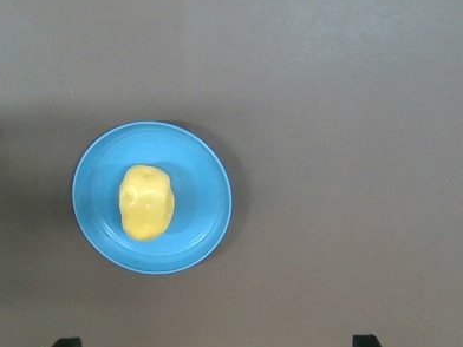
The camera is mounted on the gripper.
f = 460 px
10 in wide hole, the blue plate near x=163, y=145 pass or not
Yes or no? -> Yes
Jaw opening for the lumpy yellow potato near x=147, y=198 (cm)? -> My estimate is 6.4 cm.
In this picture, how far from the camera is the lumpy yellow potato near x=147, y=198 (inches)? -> Close to 21.1 in.
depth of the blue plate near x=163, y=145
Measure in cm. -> It's about 56.4 cm away.
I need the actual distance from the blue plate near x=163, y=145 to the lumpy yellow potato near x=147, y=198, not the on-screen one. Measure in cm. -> I get 7.2 cm.
